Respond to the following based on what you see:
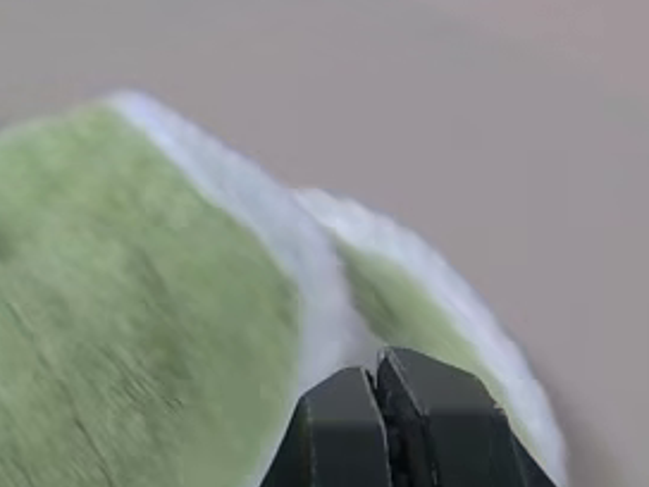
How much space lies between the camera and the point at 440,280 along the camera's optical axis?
215mm

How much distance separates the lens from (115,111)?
0.24 metres

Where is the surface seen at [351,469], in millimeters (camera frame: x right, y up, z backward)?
(2, -17, -70)

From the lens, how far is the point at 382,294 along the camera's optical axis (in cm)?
21.0

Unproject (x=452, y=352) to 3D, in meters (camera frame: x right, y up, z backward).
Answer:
(0.026, -0.023, -0.196)

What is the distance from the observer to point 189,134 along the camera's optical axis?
226 millimetres

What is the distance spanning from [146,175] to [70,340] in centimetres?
5.7

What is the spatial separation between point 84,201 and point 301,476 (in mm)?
156

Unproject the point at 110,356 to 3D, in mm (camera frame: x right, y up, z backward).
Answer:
(-40, -21, -172)

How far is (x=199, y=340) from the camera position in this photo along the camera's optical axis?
180 mm

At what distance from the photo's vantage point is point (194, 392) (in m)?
0.17

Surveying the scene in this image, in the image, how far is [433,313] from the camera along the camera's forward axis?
204 millimetres

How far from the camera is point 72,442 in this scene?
15.7cm

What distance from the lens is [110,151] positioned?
0.746 ft
